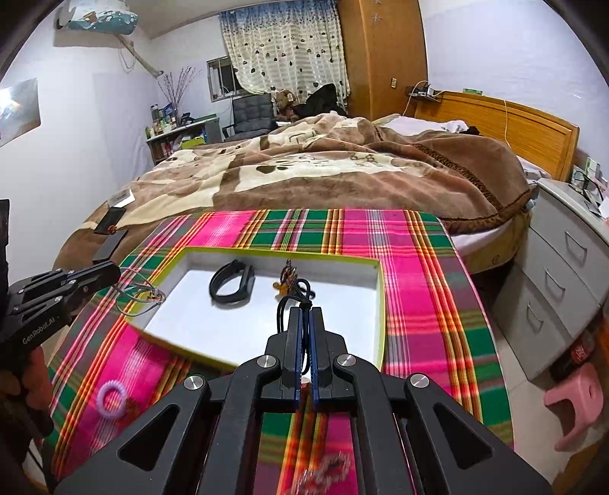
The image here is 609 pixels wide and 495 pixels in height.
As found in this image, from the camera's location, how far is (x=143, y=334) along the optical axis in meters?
0.215

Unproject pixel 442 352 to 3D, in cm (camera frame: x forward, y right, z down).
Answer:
(18.9, 14.0, 9.7)

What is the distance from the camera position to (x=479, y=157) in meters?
0.582

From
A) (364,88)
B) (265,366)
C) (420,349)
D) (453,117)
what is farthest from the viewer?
(364,88)

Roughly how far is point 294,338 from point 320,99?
2629mm

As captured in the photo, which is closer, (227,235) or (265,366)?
(265,366)

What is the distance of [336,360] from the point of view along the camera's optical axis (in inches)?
3.09

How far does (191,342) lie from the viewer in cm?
22.7

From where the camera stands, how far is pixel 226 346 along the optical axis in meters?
0.223

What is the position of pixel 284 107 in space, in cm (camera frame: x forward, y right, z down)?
(211.0, -18.9, -155.4)

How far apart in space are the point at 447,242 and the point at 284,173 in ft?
1.951

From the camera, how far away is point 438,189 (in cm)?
61.0

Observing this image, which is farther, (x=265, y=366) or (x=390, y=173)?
(x=390, y=173)

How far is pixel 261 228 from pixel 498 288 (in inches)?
34.46

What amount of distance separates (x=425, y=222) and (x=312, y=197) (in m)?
0.339

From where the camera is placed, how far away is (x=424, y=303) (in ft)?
0.793

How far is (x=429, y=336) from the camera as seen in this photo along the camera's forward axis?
0.680 ft

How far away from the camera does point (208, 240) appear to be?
1.296 ft

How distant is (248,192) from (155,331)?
0.536 meters

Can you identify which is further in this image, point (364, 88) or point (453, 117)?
point (364, 88)

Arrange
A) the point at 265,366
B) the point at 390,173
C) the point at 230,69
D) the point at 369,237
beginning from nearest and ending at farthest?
the point at 265,366 < the point at 369,237 < the point at 390,173 < the point at 230,69

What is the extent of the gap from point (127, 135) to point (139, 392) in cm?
241.6

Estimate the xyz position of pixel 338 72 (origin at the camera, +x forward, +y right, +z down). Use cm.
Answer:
(194.3, 38.6, -197.6)
